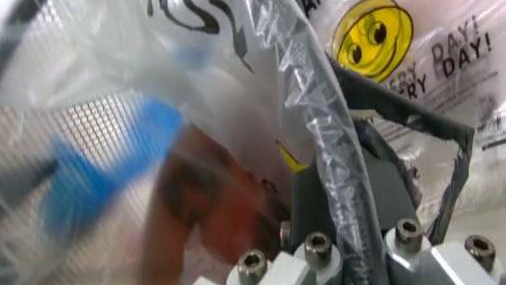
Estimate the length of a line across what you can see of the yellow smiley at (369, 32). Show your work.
Physical size ≈ 8.1 cm
Endpoints: (341, 19), (406, 51)
Size in the image = sqrt((406 - 341)^2 + (51 - 19)^2) = 72 px
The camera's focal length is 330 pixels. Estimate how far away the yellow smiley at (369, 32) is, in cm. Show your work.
Depth = focal length * physical size / size in the image = 330 * 8.1 / 72 = 37.1 cm
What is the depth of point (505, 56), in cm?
29.6
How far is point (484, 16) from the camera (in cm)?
29.6
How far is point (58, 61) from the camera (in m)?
0.153
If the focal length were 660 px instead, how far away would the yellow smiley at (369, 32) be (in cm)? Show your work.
Depth = focal length * physical size / size in the image = 660 * 8.1 / 72 = 74.2 cm
